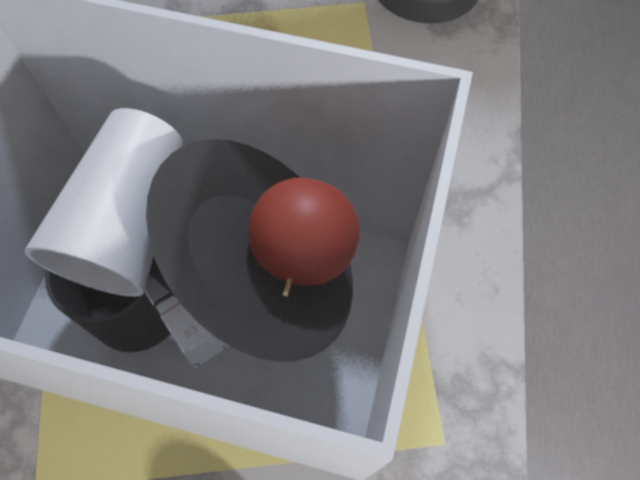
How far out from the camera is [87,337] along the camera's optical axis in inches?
19.16

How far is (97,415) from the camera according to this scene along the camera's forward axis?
465 mm

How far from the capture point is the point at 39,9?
0.361m

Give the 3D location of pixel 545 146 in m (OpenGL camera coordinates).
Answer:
(0.614, 0.255, -1.650)

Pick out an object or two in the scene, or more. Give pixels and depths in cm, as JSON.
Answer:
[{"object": "cup", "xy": [107, 207], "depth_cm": 32.4}]

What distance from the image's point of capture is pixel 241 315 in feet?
1.099

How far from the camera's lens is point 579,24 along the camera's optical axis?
182.2 centimetres

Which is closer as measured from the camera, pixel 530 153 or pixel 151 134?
pixel 151 134

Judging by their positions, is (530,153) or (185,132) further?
(530,153)

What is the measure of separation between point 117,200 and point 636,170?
1.613 metres

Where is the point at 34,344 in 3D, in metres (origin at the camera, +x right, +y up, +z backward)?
(-0.228, -0.084, -0.485)

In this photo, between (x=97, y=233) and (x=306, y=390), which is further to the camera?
(x=306, y=390)

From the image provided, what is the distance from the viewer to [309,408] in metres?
0.463

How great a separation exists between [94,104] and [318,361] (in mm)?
258

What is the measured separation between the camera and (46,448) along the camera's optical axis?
0.456 metres

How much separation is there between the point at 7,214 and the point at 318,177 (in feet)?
0.750

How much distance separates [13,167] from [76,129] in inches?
2.79

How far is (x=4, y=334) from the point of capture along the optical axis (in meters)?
0.472
